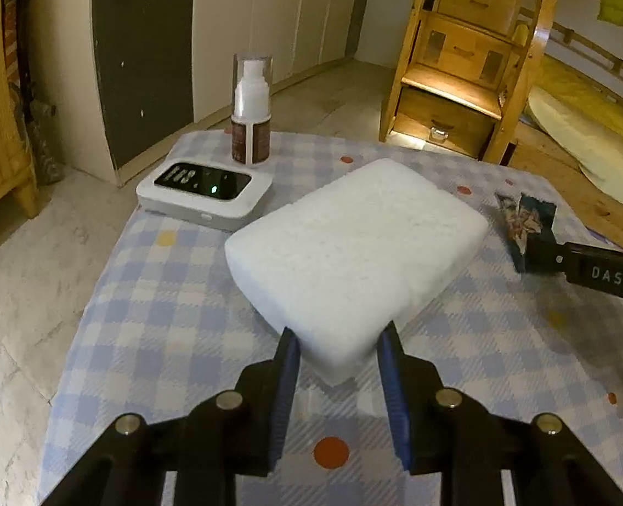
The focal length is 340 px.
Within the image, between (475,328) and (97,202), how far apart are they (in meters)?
1.04

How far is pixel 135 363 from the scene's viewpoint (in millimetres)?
148

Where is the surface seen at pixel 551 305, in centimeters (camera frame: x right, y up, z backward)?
(17.6, -3.8, -20.1)

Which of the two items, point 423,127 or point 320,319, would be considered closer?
point 320,319

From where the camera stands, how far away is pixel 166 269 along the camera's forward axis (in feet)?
0.63

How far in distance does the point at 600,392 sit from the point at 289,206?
22.8cm

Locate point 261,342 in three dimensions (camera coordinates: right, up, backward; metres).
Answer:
(-0.026, -0.045, -0.166)

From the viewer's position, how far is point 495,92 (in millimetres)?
1240

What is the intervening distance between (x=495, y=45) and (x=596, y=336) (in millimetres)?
1466

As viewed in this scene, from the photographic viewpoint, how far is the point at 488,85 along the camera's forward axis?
4.066 ft

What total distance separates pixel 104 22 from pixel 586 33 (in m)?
2.78

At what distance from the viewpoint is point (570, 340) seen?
0.18 meters

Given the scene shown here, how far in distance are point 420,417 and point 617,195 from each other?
145.5 cm

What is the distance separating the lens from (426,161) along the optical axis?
0.33 metres

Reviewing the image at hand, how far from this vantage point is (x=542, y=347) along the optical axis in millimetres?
173

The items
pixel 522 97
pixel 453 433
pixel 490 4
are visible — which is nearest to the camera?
pixel 453 433

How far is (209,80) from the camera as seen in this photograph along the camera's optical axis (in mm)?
1090

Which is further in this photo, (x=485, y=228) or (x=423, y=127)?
(x=423, y=127)

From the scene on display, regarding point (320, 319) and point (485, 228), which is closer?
point (320, 319)

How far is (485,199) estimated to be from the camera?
0.29 metres

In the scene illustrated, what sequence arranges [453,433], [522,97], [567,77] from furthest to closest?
[567,77] > [522,97] > [453,433]

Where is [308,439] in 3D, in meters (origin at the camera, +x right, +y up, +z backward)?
(-0.003, -0.082, -0.132)

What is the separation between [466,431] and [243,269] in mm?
89
